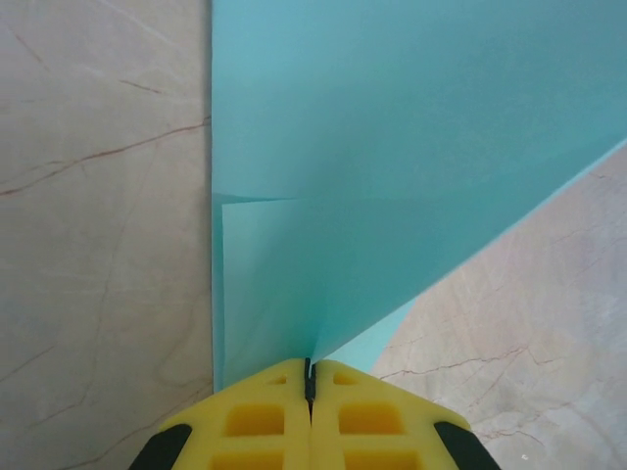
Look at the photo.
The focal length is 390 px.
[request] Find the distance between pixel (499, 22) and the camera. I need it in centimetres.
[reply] 13.5 centimetres
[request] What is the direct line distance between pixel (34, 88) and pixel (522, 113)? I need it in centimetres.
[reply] 15.4 centimetres
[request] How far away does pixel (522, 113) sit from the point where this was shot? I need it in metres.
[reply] 0.146 metres
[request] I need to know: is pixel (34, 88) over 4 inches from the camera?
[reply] nope
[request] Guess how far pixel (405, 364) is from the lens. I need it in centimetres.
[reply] 12.0 centimetres
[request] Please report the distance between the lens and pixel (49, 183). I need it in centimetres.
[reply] 6.4 centimetres
